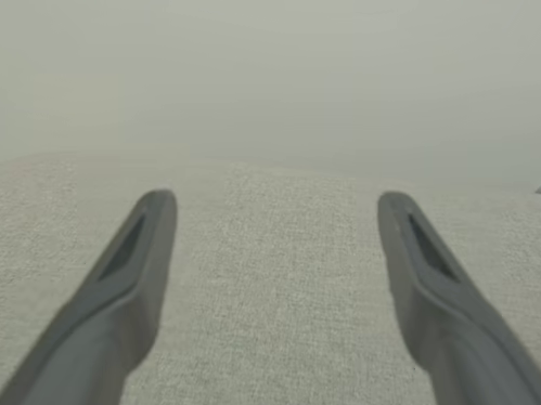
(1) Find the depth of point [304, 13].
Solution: 68.7 centimetres
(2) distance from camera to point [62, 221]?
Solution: 38.7 centimetres
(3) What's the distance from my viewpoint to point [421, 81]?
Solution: 70.0 centimetres
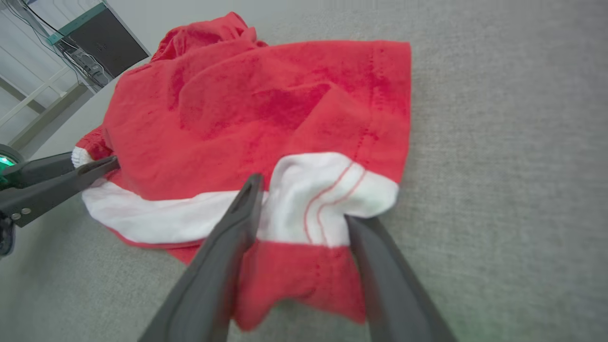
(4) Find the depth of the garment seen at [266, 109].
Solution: 13.0 centimetres
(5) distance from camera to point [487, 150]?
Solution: 9.2 centimetres
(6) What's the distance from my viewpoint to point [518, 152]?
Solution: 8.7 centimetres
